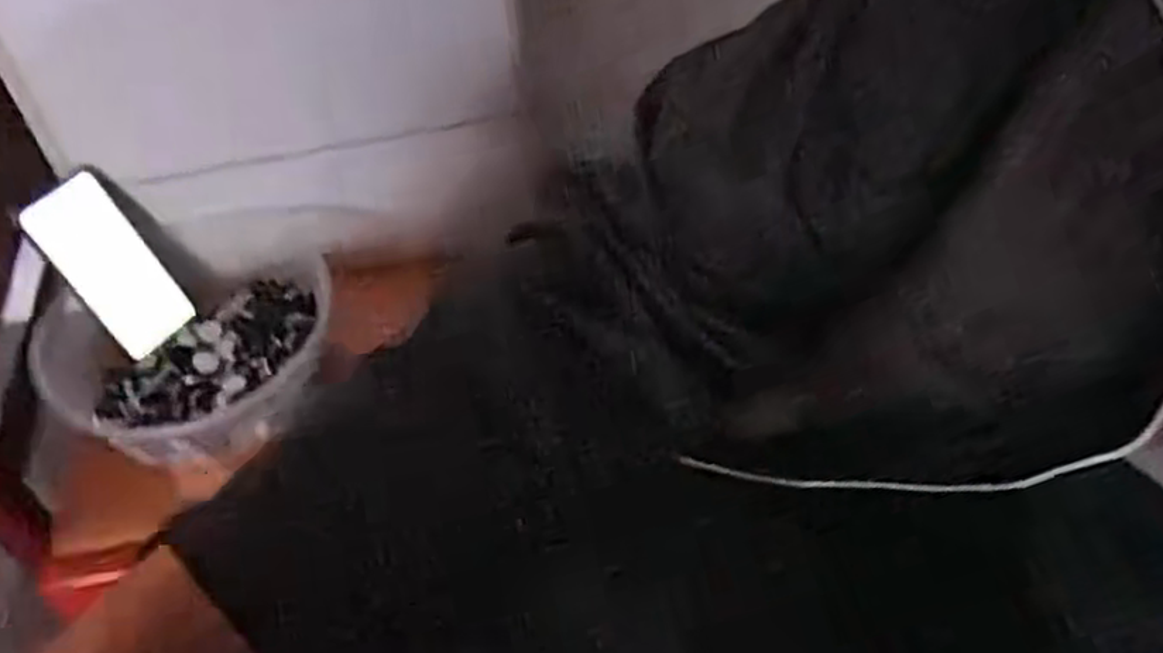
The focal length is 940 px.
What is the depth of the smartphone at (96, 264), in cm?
81.5
